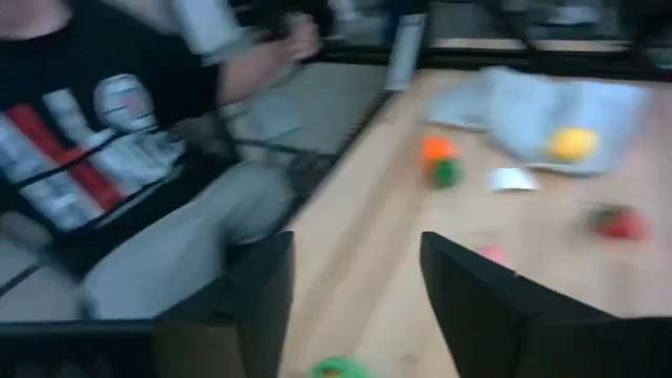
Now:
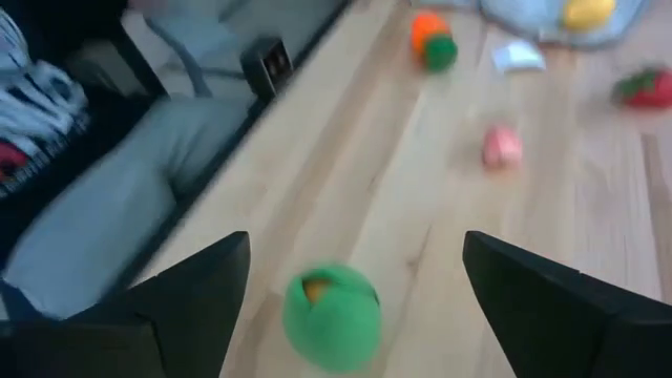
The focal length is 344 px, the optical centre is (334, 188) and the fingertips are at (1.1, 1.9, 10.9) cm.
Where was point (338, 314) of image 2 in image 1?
out of view
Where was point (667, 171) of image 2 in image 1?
[634, 292]
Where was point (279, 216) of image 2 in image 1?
[305, 304]
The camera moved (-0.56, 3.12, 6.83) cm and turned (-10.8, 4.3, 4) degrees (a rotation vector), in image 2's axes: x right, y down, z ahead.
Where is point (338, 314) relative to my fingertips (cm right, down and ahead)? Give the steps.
In image 1: out of view, so can't triangulate
Depth by eye ~ 15.1 cm
Right of the camera = (x - centre x) * depth / focal length = (338 - 334) * 15.1 / 344 = 0.2 cm
Down from the camera = (y - centre y) * depth / focal length = (314 - 188) * 15.1 / 344 = 5.5 cm
Offset = (right, down, depth) - fingertips = (0.2, 5.5, 15.1) - (1.1, 1.9, 10.9) = (-0.9, 3.6, 4.2) cm
Between the fingers? no
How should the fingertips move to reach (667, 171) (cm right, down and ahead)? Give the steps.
In image 1: (634, 292)
Lens distortion: small
Without the rotation = (634, 292) rotated by (10.8, -4.3, -4) degrees = (587, 202)
Disparity in x = 587 - 667 = -80 px
Pixels from centre = 587 - 334 = 253 px
Depth = (focal length * move right - pixels from centre * move ahead) / disparity = (344 * (-0.56) - 253 * 6.83) / (-80) = (-192.64 - 1727.99) / (-80) = -1920.63 / (-80) = 24.0 cm
Right of the camera ~ 23.6 cm
Down from the camera ~ -1.2 cm
Offset = (right, down, depth) - fingertips = (23.6, -1.2, 24.0) - (1.1, 1.9, 10.9) = (22.5, -3.1, 13.1) cm
Between the fingers? no
